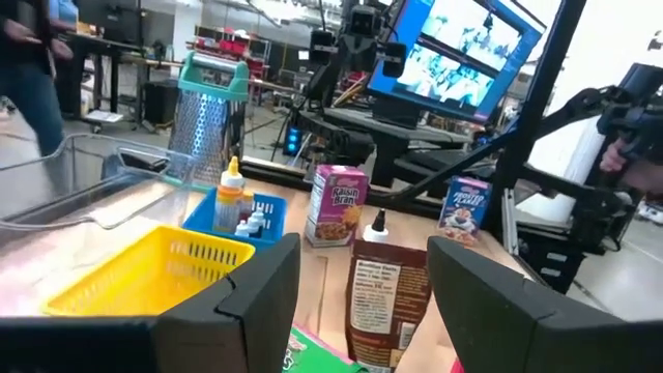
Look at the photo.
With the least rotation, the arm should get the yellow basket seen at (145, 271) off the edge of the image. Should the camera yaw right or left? right
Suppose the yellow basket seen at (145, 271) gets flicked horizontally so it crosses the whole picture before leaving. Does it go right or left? right
